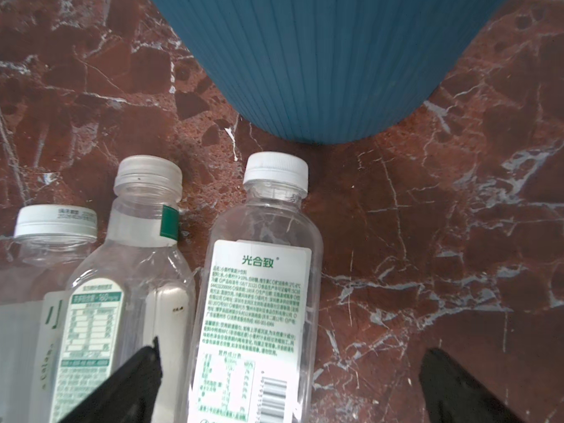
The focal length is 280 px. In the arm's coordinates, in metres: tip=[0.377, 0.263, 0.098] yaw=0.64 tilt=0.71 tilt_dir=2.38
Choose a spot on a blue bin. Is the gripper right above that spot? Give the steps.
Blue bin: pixel (326, 36)
Going straight down, the gripper lands at: (297, 329)
Offset right in the image: about 0.018 m
Offset up in the image: about 0.103 m
Image right, in the arm's axes = (cos(yaw), sin(yaw)) = (cos(0.64), sin(0.64)) = (0.802, 0.597)
Image up, in the arm's axes = (-sin(yaw), cos(yaw)) = (-0.597, 0.802)
Move = offset right * image right + offset up * image up = 0.018 * (0.802, 0.597) + 0.103 * (-0.597, 0.802) = (-0.047, 0.093) m
New position = tip + move = (0.377, 0.263) + (-0.047, 0.093) = (0.330, 0.356) m
Length of the move = sqrt((-0.047)^2 + 0.093^2) = 0.104 m
Lined up (within 0.02 m)? 0.104 >= 0.02, so no
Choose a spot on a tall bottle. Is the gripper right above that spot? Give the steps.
Tall bottle: pixel (254, 337)
Going straight down, the gripper lands at: (297, 329)
Offset right in the image: about -0.022 m
Offset up in the image: about -0.005 m
Image right, in the arm's axes = (cos(yaw), sin(yaw)) = (cos(0.64), sin(0.64)) = (0.802, 0.597)
Image up, in the arm's axes = (-sin(yaw), cos(yaw)) = (-0.597, 0.802)
Move = offset right * image right + offset up * image up = -0.022 * (0.802, 0.597) + (-0.005) * (-0.597, 0.802) = (-0.015, -0.017) m
New position = tip + move = (0.377, 0.263) + (-0.015, -0.017) = (0.362, 0.246) m
Length of the move = sqrt((-0.015)^2 + (-0.017)^2) = 0.023 m
Lined up (within 0.02 m)? 0.023 >= 0.02, so no
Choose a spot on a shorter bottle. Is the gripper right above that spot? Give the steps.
Shorter bottle: pixel (11, 330)
Going straight down, the gripper lands at: (297, 329)
Offset right in the image: about -0.141 m
Offset up in the image: about 0.000 m
Image right, in the arm's axes = (cos(yaw), sin(yaw)) = (cos(0.64), sin(0.64)) = (0.802, 0.597)
Image up, in the arm's axes = (-sin(yaw), cos(yaw)) = (-0.597, 0.802)
Move = offset right * image right + offset up * image up = -0.141 * (0.802, 0.597) + 0.000 * (-0.597, 0.802) = (-0.113, -0.084) m
New position = tip + move = (0.377, 0.263) + (-0.113, -0.084) = (0.264, 0.179) m
Length of the move = sqrt((-0.113)^2 + (-0.084)^2) = 0.141 m
Lined up (within 0.02 m)? 0.141 >= 0.02, so no
